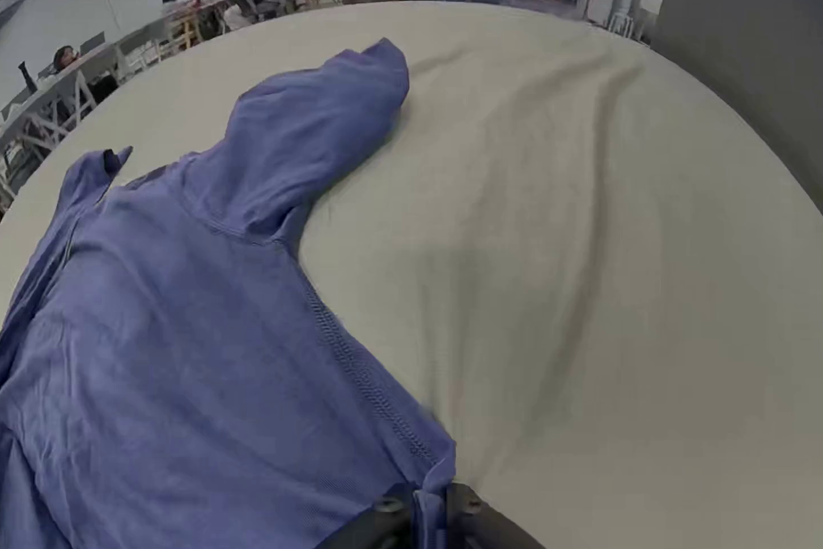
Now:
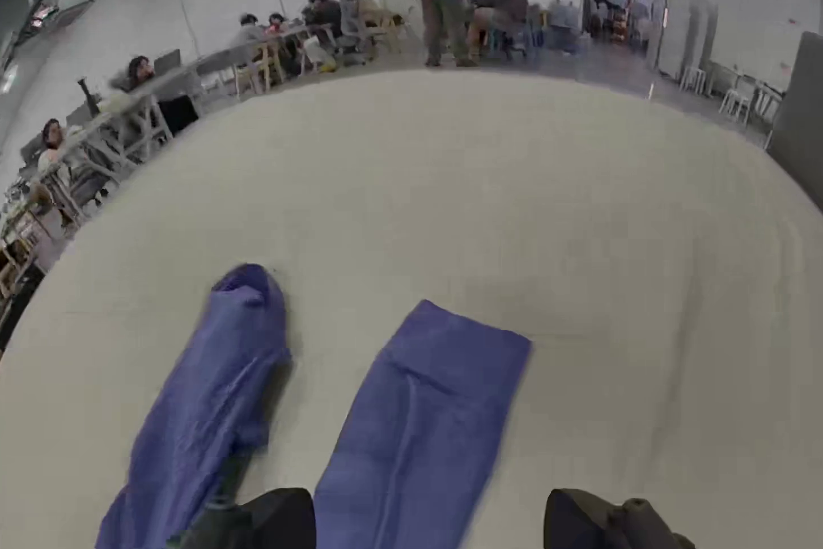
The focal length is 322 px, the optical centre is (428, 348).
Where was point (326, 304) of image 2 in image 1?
[187, 113]
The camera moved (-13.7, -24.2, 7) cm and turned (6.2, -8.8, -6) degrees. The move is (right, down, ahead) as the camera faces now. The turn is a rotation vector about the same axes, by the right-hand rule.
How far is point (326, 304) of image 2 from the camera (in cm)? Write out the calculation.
Match in image 1: (187, 113)
Lens distortion: too large to triangulate
Depth by eye ~ 24.1 cm
